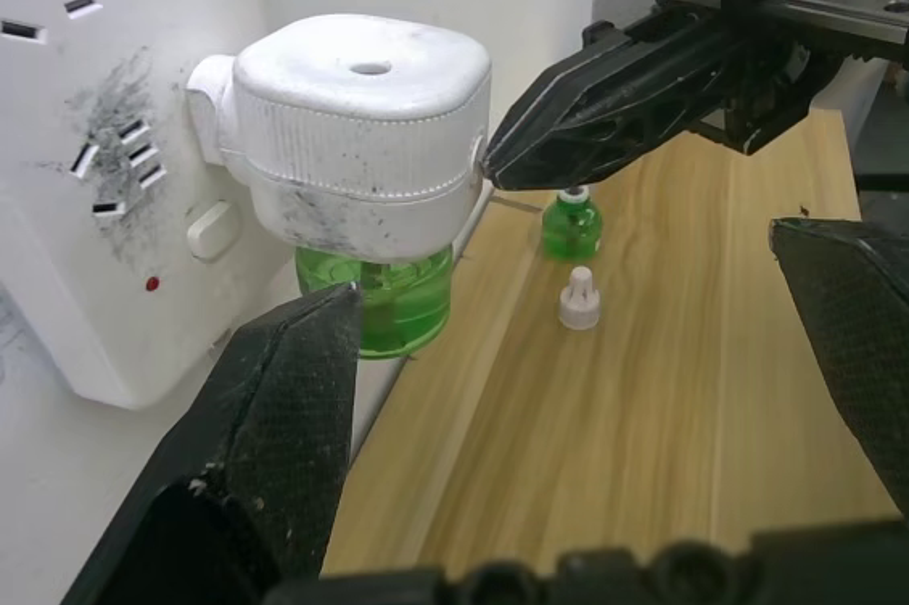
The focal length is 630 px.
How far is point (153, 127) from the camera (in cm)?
15.9
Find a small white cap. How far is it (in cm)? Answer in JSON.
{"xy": [581, 301], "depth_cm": 45.3}
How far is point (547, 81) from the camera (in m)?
0.148
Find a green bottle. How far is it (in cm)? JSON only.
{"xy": [570, 218], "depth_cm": 49.4}
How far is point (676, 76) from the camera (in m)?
0.152
